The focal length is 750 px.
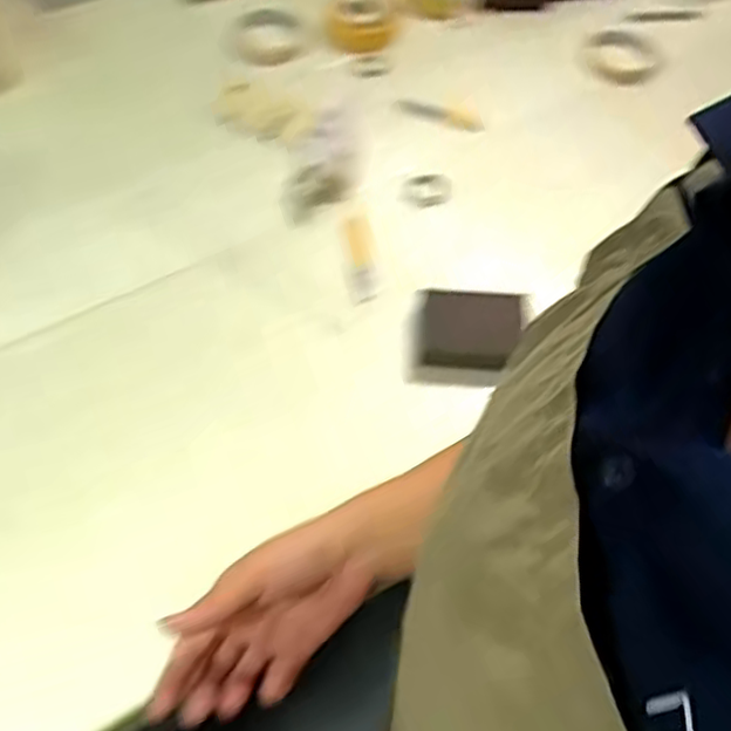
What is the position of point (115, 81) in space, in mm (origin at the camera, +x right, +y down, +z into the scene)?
(-279, -317, 839)

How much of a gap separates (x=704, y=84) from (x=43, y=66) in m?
0.733

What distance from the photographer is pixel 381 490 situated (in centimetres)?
44.8

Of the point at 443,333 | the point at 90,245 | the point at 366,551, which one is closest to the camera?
the point at 366,551

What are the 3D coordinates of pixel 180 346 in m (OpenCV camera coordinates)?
(-0.166, -0.017, 0.677)

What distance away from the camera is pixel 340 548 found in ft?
1.384

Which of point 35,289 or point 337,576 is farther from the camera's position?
point 35,289

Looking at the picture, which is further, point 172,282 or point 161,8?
point 161,8

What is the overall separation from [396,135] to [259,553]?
47.8 cm

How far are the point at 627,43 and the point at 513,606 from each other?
0.781m

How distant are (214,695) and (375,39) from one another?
68.1 cm

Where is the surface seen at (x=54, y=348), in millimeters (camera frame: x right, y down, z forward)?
(-273, -15, 661)

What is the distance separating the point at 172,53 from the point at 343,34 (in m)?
0.189

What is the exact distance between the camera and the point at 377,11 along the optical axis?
2.754 feet

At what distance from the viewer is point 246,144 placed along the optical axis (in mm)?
748

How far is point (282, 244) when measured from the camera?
719mm

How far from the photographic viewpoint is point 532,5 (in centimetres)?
85.5

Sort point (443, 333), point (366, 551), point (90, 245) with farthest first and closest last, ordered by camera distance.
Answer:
point (90, 245), point (443, 333), point (366, 551)

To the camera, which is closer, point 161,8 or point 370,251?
point 370,251

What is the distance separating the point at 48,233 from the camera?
0.730 m

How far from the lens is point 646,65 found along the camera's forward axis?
82.5 cm

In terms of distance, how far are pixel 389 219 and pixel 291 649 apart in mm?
420

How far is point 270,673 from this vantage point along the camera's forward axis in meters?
0.440
